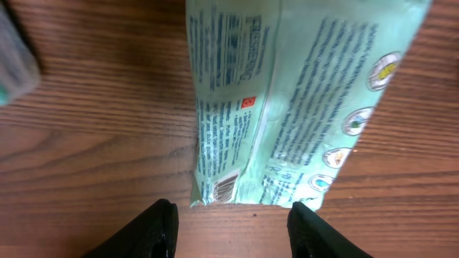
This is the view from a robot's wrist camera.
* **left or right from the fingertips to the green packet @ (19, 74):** Left.
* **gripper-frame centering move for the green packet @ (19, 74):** 8.1cm to the left / 5.2cm up.
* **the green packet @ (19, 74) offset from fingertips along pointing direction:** 1.9cm.
